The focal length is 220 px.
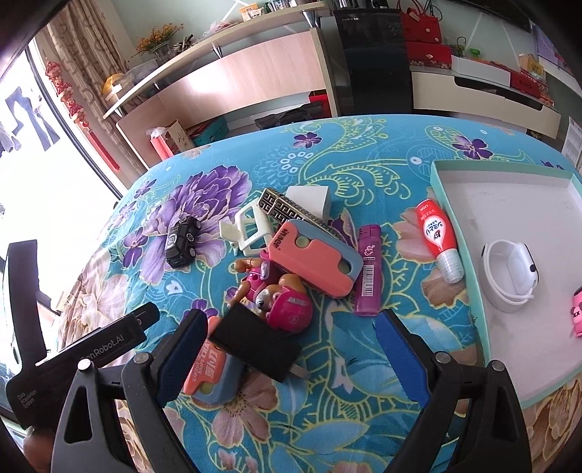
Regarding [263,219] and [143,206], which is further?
[143,206]

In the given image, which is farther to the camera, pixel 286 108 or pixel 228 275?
pixel 286 108

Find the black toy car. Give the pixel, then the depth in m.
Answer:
(181, 238), 0.231 m

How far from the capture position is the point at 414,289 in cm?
15.1

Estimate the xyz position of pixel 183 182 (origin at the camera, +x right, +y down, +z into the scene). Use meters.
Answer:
(-0.191, -0.121, 0.355)

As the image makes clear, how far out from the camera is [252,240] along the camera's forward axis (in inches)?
7.57

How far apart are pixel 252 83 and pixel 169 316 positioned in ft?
4.65

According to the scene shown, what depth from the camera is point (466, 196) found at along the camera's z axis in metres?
0.18

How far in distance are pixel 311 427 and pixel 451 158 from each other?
1.034 ft

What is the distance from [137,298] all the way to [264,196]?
201 mm

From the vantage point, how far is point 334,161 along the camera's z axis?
259 millimetres

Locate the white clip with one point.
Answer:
[247, 233]

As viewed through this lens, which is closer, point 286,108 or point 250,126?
point 286,108

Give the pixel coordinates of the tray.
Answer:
(445,203)

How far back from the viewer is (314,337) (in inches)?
6.10

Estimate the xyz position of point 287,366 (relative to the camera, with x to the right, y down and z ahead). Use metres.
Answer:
(-0.001, 0.070, 0.121)

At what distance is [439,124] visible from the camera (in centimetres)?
24.8

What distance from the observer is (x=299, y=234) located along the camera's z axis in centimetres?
17.1

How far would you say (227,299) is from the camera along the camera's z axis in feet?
0.63

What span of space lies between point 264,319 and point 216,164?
0.30m
